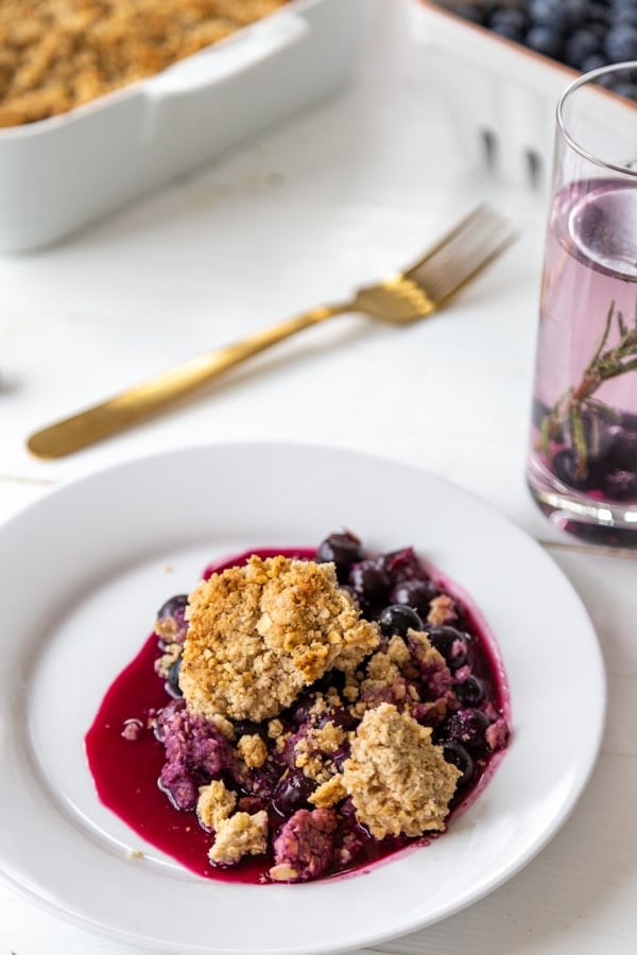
From the image, the width of the dessert serving at (303, 713) is estimated at 11.8 cm.
The camera is separated from the fork tine at (462, 254) by 73.1 cm.
Judging from the image, the gold fork at (371, 299) is about 19.4 cm long.
The true width of the crisp crust chunk at (269, 636) is 5.3 cm.
The purple berry syrup at (142, 752) is roughly 12.0 cm across.
The picture puts the fork handle at (167, 388) at a depth of 67.6 cm.
